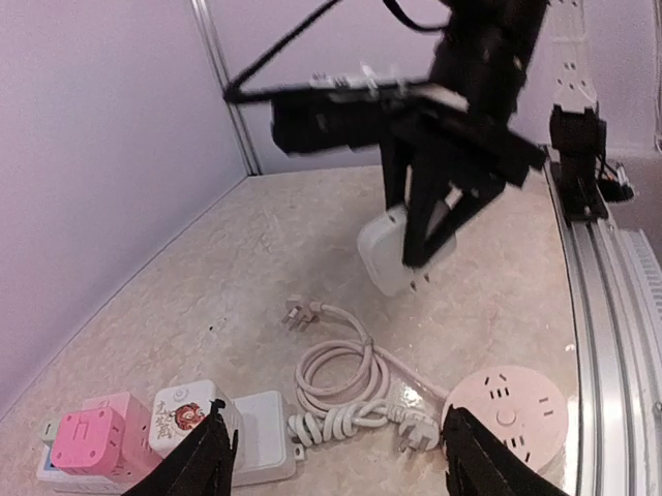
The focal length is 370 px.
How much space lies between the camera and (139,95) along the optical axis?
2.132 ft

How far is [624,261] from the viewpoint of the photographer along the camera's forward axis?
346mm

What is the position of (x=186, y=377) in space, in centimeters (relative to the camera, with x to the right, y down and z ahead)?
(-16.9, 15.0, 38.3)

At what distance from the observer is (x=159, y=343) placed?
445mm

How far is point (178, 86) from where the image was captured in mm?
741

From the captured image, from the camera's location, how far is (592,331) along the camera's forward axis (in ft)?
0.961

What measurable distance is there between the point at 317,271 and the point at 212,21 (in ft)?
2.409

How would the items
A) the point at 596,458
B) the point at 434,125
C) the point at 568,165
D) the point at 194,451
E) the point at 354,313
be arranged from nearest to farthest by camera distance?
the point at 194,451, the point at 434,125, the point at 596,458, the point at 354,313, the point at 568,165

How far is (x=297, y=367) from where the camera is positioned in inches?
13.80

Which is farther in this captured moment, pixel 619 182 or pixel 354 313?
pixel 619 182

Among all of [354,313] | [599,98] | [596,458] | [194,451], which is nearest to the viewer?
[194,451]

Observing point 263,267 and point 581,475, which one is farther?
point 263,267

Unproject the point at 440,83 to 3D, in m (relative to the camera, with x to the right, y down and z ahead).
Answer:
(0.060, -0.092, 0.183)

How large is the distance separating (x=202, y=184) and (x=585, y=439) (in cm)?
86.1

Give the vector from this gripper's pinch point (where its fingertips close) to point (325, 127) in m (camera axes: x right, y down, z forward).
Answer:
(-0.004, -0.104, 0.061)

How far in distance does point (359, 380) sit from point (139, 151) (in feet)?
2.073

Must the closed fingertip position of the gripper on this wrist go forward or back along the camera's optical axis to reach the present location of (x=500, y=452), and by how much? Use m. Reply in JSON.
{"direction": "back", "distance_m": 0.028}

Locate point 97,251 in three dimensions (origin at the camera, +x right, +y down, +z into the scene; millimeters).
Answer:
(-439, 6, 589)

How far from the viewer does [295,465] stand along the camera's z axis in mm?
261

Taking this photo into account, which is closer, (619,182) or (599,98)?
(619,182)

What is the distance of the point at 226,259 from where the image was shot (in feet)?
1.934

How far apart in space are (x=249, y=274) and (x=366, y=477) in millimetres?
354

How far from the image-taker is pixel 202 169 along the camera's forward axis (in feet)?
2.731

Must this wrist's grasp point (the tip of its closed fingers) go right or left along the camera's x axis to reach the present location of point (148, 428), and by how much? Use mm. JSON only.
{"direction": "left", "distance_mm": 158}

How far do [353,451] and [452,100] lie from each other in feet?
0.872

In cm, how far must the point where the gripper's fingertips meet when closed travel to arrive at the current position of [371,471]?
20.2

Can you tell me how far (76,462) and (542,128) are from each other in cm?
89.0
